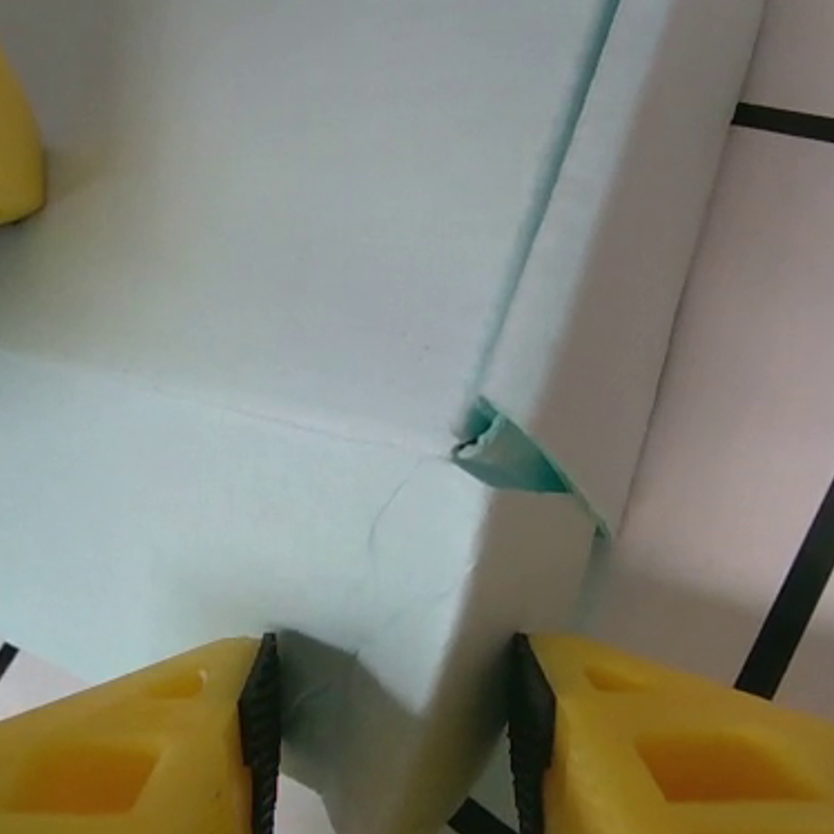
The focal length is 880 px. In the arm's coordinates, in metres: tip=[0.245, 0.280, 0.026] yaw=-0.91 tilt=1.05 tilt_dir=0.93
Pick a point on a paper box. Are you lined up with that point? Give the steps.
Paper box: at (382, 85)
Going straight down, the gripper lands at: (398, 686)
Gap right in the image ≈ 0.010 m
Gap up in the image ≈ 0.065 m
Image right, in the arm's axes = (cos(yaw), sin(yaw)) = (cos(-0.91), sin(-0.91)) = (0.614, -0.790)
Image up, in the arm's axes = (-sin(yaw), cos(yaw)) = (0.790, 0.614)
Move = gap right × image right + gap up × image up = 0.010 × (0.614, -0.790) + 0.065 × (0.790, 0.614) = (0.057, 0.032) m
Goal = tip + move = (0.245, 0.280) + (0.057, 0.032) = (0.302, 0.312) m
Distance to move = √(0.057² + 0.032²) = 0.065 m
Lined up (within 0.02 m)? 0.065 ≥ 0.02, so no
